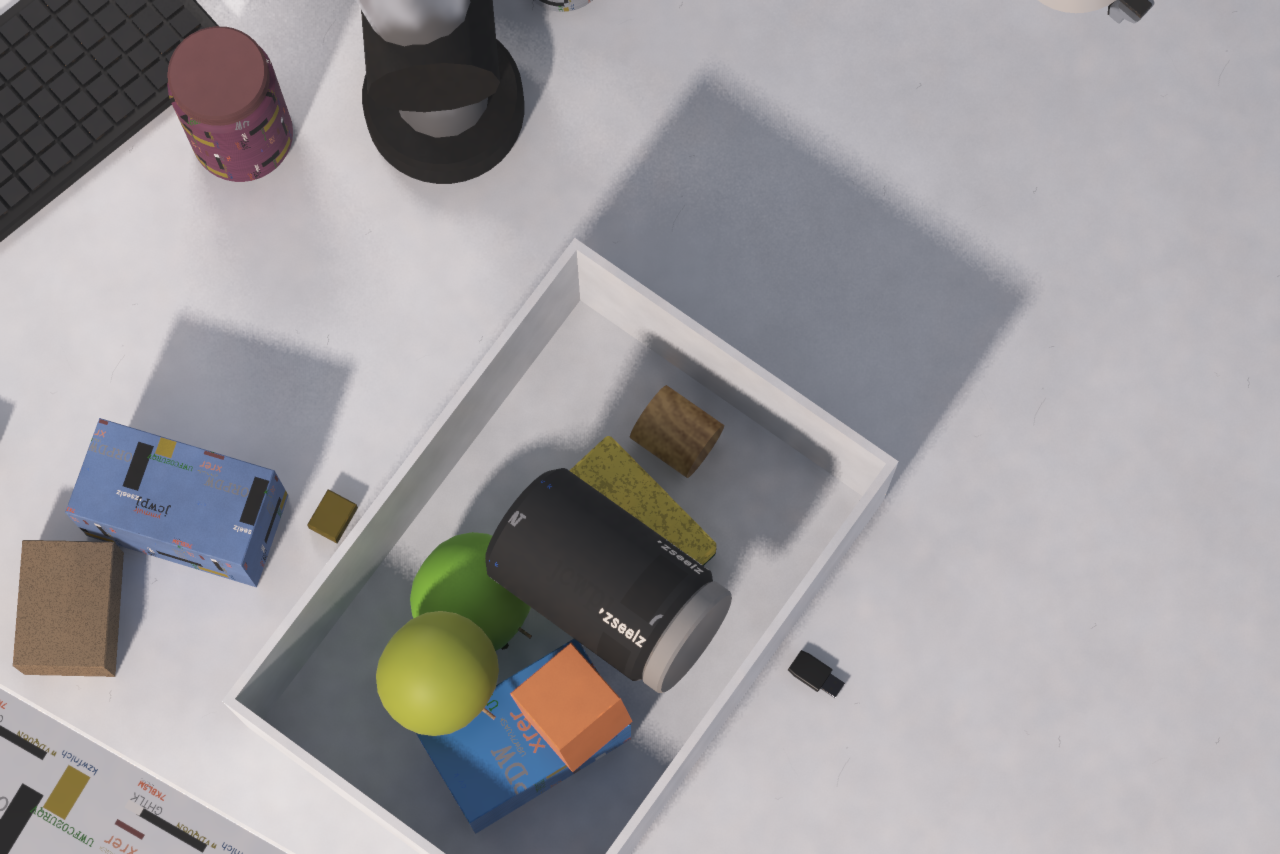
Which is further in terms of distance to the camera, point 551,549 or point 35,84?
point 35,84

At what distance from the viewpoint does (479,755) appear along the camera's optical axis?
181.4cm

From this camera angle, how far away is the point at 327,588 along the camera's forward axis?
1.814m

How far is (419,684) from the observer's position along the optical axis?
5.760 ft

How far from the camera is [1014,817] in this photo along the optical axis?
1.875 m

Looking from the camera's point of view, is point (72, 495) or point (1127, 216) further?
point (1127, 216)

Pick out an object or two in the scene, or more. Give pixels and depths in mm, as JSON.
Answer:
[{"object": "jar", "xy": [607, 579], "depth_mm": 1751}, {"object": "box", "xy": [177, 502], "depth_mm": 1848}]

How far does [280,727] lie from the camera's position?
188.7 cm

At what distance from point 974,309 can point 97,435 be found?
0.611 m

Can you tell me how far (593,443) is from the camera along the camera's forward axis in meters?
1.935

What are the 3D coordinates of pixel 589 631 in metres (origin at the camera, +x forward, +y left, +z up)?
(1.763, 0.032, -0.129)

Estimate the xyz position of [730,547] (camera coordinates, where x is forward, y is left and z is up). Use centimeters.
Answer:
(191.7, -6.2, -8.3)

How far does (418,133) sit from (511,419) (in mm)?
211

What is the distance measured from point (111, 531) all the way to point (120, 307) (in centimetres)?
18.2

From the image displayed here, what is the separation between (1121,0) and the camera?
1810 mm

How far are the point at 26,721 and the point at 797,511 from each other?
1.105 metres

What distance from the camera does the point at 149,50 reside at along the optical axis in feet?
6.529
